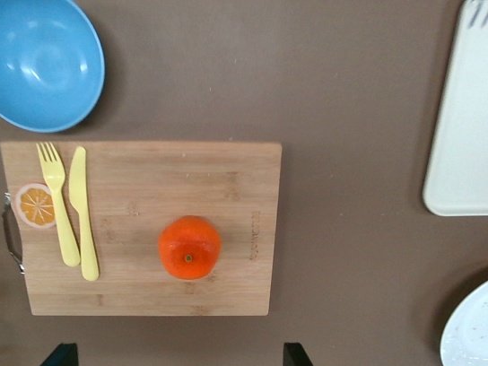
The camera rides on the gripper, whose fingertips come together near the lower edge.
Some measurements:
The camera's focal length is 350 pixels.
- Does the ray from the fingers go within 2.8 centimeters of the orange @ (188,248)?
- yes
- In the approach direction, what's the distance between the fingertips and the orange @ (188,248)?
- approximately 230 millimeters
